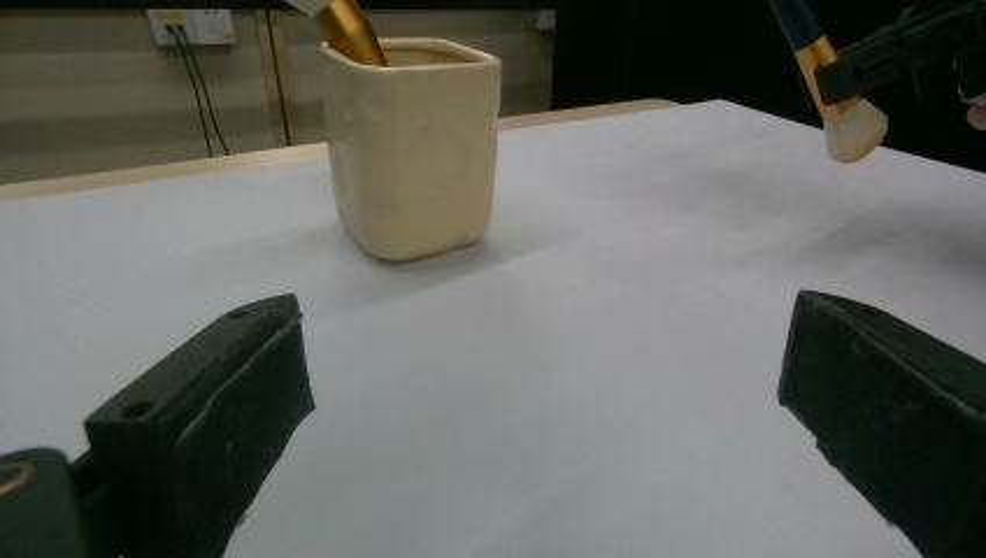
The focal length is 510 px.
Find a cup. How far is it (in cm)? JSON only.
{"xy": [412, 110], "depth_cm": 24.3}
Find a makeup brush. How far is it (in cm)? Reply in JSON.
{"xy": [854, 119], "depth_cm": 29.2}
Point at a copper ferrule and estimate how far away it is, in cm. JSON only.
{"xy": [819, 54], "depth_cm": 28.9}
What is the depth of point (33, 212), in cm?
31.9
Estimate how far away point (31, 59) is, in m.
1.041
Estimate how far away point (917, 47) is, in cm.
27.1
